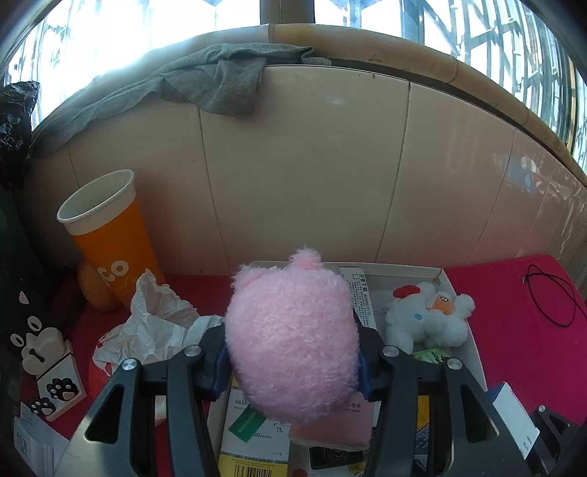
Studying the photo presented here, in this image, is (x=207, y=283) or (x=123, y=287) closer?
(x=123, y=287)

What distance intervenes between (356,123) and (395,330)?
7.98 inches

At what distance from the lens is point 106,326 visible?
21.2 cm

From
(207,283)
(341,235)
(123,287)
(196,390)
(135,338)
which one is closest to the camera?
(196,390)

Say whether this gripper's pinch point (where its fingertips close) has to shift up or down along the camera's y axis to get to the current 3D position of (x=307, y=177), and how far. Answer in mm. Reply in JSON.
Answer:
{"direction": "up", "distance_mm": 105}

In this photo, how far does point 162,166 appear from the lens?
0.20m

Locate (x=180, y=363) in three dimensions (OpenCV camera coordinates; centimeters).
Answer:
(-4.1, 4.2, 6.8)

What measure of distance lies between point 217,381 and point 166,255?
0.816 ft

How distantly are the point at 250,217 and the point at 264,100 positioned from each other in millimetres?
124

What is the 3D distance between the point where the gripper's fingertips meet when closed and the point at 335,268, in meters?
0.14

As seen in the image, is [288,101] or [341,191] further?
[341,191]

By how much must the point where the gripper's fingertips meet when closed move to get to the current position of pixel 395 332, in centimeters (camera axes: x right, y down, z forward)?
(10.4, 4.8, 6.5)

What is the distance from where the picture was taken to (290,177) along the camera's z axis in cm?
21.5

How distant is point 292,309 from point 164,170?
20.3 centimetres

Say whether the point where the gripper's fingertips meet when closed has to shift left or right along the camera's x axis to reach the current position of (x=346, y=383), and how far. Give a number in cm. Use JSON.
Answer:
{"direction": "right", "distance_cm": 2.2}

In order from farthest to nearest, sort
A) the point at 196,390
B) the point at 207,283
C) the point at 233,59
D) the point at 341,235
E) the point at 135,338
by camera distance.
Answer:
the point at 207,283 → the point at 341,235 → the point at 233,59 → the point at 135,338 → the point at 196,390

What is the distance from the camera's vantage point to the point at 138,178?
7.82 inches

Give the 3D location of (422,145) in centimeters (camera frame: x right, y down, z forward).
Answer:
(13.8, -10.9, 19.1)

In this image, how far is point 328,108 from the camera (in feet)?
0.56

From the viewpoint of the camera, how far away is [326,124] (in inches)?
7.14

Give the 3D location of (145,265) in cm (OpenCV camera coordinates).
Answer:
(-14.6, 1.7, 19.2)

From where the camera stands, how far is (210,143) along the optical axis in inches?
7.33

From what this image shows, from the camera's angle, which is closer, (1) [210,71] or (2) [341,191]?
(1) [210,71]

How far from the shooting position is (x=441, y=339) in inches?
6.87

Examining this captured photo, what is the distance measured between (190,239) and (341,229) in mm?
181

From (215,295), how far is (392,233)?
23.7 centimetres

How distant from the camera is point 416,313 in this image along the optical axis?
0.20 meters
